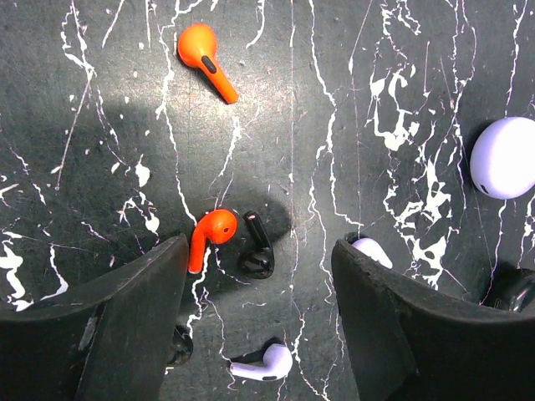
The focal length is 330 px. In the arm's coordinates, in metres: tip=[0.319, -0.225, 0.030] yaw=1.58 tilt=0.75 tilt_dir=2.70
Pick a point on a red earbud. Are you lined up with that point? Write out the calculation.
Red earbud: pixel (218, 225)
Spot straight below the gripper: (250, 237)
Error right in the image ≈ -0.017 m
Error up in the image ≈ 0.009 m
Image right, in the arm's axes = (cos(yaw), sin(yaw)) = (cos(1.58), sin(1.58)) = (-0.009, 1.000)
Image up, in the arm's axes = (-sin(yaw), cos(yaw)) = (-1.000, -0.009)
Move = error right × image right + error up × image up = -0.017 × (-0.009, 1.000) + 0.009 × (-1.000, -0.009) = (-0.009, -0.017) m
New position = tip + move = (0.319, -0.225) + (-0.009, -0.017) = (0.310, -0.242) m
Distance to move = √((-0.009)² + (-0.017)²) = 0.019 m
Lined up (within 0.02 m)? 0.019 < 0.02, so yes
